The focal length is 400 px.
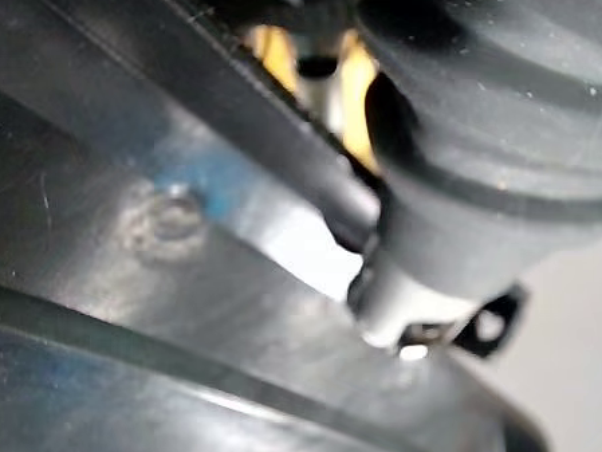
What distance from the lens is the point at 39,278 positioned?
3.85 inches

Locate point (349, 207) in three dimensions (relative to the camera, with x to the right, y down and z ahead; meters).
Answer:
(0.011, -0.004, 0.092)

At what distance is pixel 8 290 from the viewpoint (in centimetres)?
10.1

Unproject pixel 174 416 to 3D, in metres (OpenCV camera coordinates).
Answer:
(-0.034, 0.053, 0.113)

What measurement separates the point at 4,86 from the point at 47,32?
0.01m

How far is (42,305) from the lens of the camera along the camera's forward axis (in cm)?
10.3

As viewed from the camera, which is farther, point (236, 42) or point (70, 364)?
point (70, 364)

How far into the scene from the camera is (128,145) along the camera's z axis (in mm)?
87

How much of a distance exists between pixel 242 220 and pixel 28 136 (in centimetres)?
4.4

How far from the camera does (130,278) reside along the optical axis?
0.10 metres

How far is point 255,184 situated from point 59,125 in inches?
1.53

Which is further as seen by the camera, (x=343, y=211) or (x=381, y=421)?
(x=381, y=421)

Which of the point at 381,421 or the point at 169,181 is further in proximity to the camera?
the point at 381,421

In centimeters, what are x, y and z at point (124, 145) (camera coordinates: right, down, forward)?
(-3.6, -1.6, 8.7)

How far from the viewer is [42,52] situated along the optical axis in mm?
78

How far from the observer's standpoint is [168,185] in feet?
0.30

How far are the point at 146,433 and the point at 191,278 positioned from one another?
47 mm

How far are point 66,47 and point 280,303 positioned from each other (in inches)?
2.86

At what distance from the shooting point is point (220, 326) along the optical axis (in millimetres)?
111

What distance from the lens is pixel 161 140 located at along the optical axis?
8.7cm
